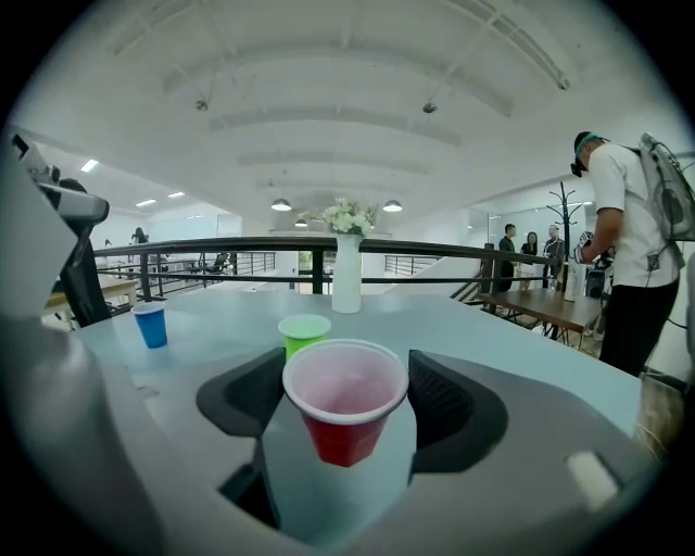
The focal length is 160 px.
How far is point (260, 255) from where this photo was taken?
6541 mm

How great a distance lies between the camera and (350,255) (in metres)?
0.51

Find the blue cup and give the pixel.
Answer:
(152, 323)

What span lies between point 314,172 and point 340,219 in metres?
5.36

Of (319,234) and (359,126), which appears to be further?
(319,234)

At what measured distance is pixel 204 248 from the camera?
0.80 m

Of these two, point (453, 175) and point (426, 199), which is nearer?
point (453, 175)

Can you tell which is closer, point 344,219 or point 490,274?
point 344,219

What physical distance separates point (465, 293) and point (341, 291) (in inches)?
130.19

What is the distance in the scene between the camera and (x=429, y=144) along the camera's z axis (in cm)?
314.7

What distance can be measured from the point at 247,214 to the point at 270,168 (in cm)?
208.2

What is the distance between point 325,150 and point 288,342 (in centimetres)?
490.1

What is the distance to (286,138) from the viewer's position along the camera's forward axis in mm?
3144

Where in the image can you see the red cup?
[344,408]

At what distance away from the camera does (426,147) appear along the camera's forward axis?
3250 millimetres

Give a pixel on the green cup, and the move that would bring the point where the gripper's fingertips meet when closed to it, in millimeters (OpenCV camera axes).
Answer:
(303, 332), offset (-59, 30, 120)

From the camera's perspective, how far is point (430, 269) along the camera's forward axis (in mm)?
2587

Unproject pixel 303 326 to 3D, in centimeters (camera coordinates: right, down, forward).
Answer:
(-7.0, 7.8, 24.3)

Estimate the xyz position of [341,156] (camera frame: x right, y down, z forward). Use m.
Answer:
(-0.218, -3.303, 4.001)

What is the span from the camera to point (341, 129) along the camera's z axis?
2959 millimetres
